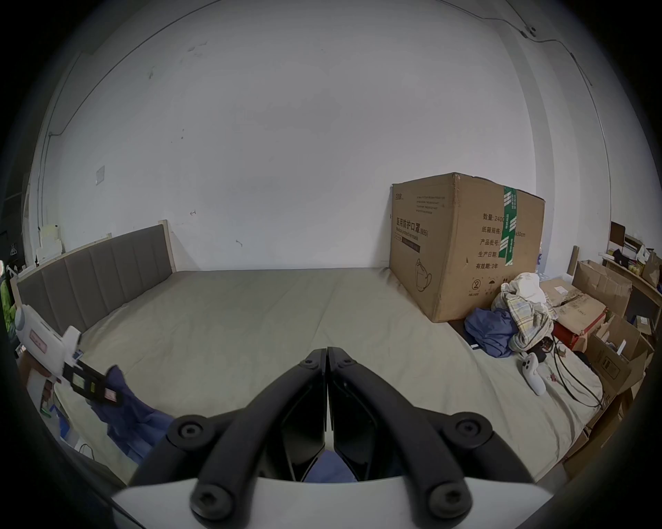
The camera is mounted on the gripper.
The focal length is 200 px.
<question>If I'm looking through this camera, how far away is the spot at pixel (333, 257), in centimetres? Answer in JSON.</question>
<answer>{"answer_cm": 116.6}</answer>
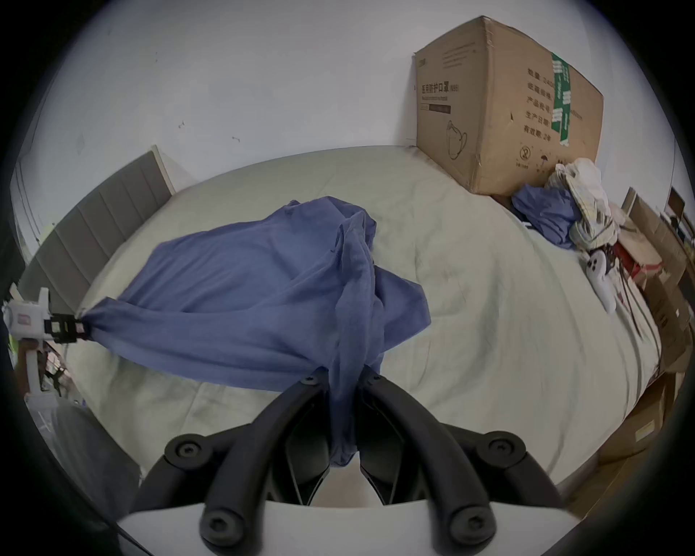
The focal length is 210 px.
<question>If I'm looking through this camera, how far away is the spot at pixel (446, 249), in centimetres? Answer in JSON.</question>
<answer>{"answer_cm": 29.9}</answer>
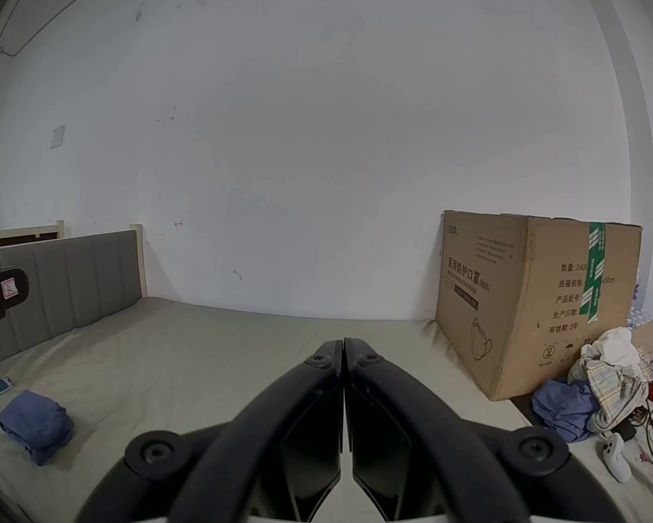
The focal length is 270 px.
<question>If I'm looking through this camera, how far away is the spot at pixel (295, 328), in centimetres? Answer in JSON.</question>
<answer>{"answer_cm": 107.5}</answer>
